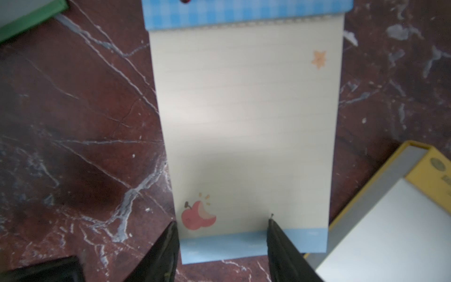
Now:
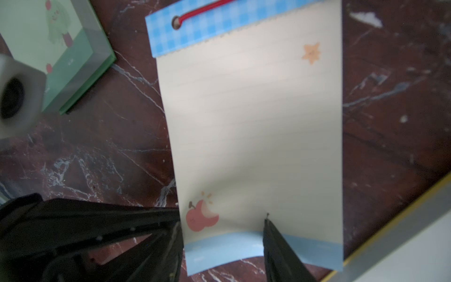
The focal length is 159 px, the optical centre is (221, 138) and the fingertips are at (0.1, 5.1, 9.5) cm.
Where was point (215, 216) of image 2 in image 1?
[213, 218]
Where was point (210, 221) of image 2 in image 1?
[207, 222]
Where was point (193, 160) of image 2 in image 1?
[189, 159]
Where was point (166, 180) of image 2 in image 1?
[135, 180]
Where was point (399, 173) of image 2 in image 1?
[358, 163]
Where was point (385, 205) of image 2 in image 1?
[347, 189]
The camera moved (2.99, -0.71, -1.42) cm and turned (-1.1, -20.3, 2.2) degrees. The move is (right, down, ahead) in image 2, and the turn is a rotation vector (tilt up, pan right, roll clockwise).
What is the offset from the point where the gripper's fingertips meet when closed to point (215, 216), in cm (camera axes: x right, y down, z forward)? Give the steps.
Same point in image 1: (213, 218)
Lens distortion: small
Corrected for the turn = (213, 218) rotated by (1.1, 20.3, -2.2) degrees = (274, 217)
Parallax in x = 274 - 215 = 59 px
Pixels from centre = 274 - 221 = 53 px
Depth = (focal length * move right - pixels from centre * move ahead) / parallax = (159 * 2.99 - 53 * (-1.42)) / 59 = (475.41 - (-75.26)) / 59 = 550.67 / 59 = 9.3 cm
Right of the camera ≈ -0.3 cm
Down from the camera ≈ 4.3 cm
Offset = (right, down, depth) - fingertips = (-0.3, 4.3, 9.3) - (0.1, 5.1, 9.5) = (-0.4, -0.8, -0.2) cm
Between the fingers? yes
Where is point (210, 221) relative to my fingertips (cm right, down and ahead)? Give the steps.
Same point in image 1: (207, 222)
Lens distortion: small
Corrected for the turn = (207, 222) rotated by (1.1, 20.3, -2.2) degrees = (268, 220)
Parallax in x = 268 - 210 = 58 px
Pixels from centre = 268 - 221 = 47 px
Depth = (focal length * move right - pixels from centre * move ahead) / parallax = (159 * 2.99 - 47 * (-1.42)) / 58 = (475.41 - (-66.74)) / 58 = 542.15 / 58 = 9.3 cm
Right of the camera ≈ -0.6 cm
Down from the camera ≈ 4.6 cm
Offset = (right, down, depth) - fingertips = (-0.6, 4.6, 9.3) - (0.1, 5.1, 9.5) = (-0.7, -0.5, -0.2) cm
Between the fingers? yes
